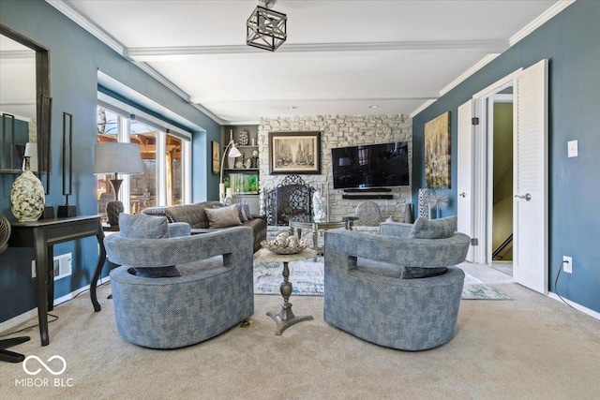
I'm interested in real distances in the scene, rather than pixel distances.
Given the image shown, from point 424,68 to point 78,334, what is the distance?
4.45m

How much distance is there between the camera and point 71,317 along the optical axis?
236cm

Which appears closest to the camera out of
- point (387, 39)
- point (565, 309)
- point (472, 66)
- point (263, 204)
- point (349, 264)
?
point (349, 264)

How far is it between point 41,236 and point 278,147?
5.00 m

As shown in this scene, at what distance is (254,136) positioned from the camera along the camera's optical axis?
23.9 feet

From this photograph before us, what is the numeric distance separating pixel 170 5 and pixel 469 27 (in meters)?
2.73

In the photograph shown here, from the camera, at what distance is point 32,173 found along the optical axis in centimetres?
212

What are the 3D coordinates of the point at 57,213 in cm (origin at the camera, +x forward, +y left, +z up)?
(255, 195, -11)

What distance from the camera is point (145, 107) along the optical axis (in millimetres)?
4547

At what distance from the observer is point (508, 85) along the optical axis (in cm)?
344

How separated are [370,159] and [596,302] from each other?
4.30 meters

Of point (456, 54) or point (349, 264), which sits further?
point (456, 54)

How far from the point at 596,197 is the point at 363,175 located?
4.09 meters

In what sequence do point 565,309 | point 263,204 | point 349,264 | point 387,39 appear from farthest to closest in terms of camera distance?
point 263,204 > point 387,39 > point 565,309 > point 349,264

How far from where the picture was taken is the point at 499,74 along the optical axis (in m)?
3.55

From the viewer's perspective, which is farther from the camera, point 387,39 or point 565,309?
point 387,39

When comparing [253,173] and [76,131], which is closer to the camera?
[76,131]

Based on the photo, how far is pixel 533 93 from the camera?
2949 mm

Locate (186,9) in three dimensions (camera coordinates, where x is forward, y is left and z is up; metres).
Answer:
(2.71, 0.98, 1.63)

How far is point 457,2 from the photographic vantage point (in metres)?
2.60

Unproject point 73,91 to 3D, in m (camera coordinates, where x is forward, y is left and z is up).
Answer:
(2.78, 1.99, 0.96)

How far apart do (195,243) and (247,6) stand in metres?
2.06

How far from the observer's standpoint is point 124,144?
2.88 metres
